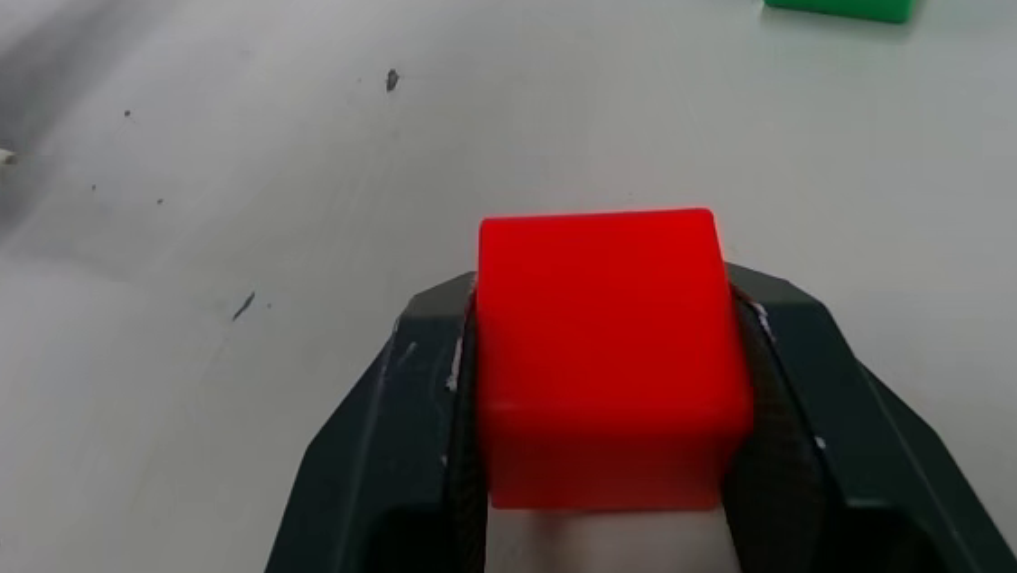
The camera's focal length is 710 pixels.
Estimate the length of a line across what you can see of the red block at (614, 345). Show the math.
Physical size ≈ 3.7 cm
Endpoints: (614, 214), (614, 508)
Size in the image = 508 - 214 = 294 px
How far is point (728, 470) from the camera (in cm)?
7.9
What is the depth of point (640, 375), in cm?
7.4
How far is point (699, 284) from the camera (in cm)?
8.0
